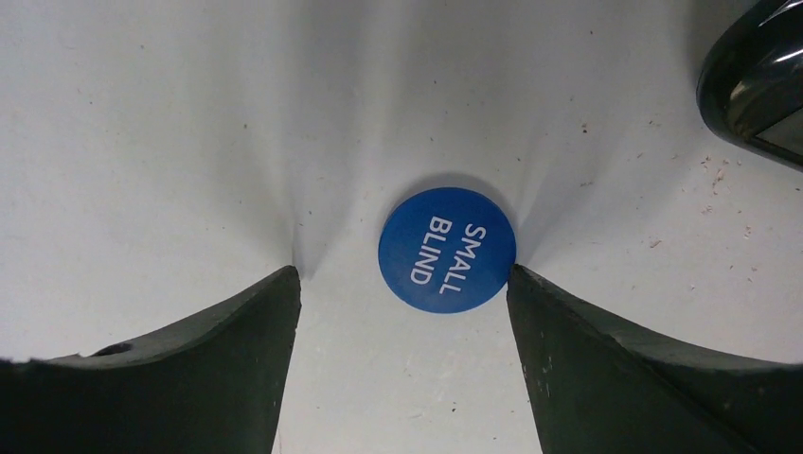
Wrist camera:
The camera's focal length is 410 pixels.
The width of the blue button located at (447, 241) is 4.9 centimetres.
